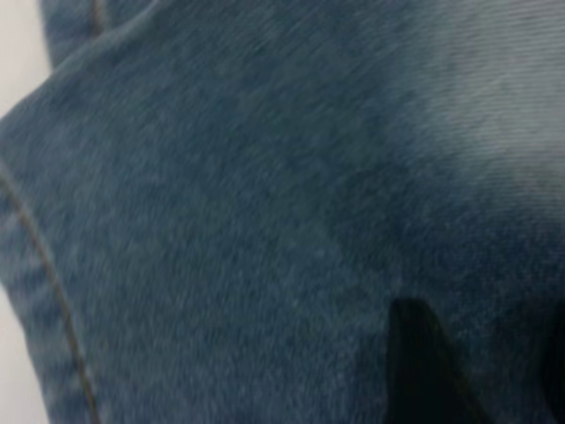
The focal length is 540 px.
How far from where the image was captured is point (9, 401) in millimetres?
147
